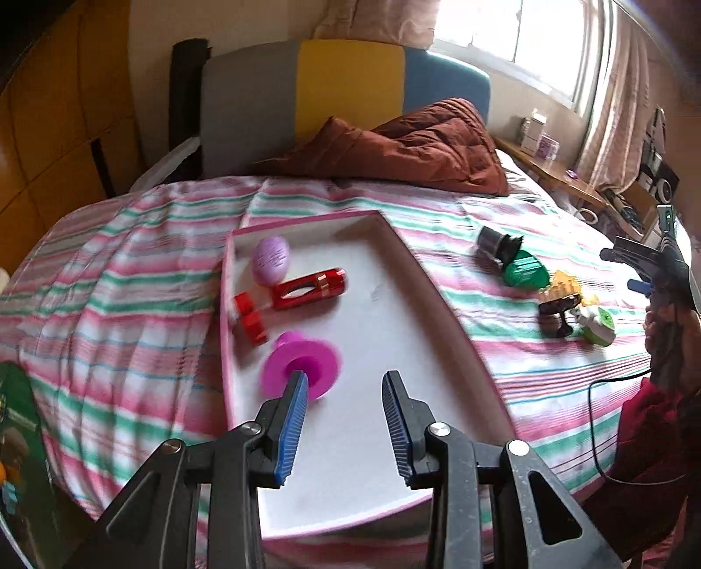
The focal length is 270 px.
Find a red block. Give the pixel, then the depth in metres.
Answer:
[250, 316], 0.202 metres

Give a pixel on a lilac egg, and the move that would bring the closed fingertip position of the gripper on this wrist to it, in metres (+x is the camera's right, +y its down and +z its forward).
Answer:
(270,261), offset (-0.069, -0.077, 0.113)

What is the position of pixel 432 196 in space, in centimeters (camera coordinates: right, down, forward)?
(15.4, -19.2, 42.7)

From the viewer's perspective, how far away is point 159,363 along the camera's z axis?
0.655 feet

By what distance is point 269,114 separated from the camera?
0.73 metres

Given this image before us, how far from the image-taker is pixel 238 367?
20.0 cm

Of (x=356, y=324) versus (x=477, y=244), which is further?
(x=477, y=244)

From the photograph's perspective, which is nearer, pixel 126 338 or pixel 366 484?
pixel 366 484

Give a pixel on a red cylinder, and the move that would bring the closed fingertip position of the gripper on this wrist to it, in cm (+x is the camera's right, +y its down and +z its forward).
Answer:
(309, 283), offset (-3.1, -5.4, 10.5)

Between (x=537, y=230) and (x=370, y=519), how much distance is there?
544 mm

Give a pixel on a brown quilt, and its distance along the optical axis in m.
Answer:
[394, 151], 0.393 m

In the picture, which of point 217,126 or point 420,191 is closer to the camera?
point 420,191

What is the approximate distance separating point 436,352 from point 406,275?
9.1cm

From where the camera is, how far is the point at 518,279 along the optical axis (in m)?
0.29

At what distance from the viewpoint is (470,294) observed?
0.28m

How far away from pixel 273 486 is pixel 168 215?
0.43 m

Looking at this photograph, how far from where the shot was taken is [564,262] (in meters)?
0.36

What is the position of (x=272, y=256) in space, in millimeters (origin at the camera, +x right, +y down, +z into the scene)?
(-69, -47, 248)

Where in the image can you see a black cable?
(590,409)

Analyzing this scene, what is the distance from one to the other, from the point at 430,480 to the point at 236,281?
25.2cm

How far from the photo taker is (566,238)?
42.3 cm

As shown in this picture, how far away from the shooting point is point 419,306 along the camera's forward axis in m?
0.25
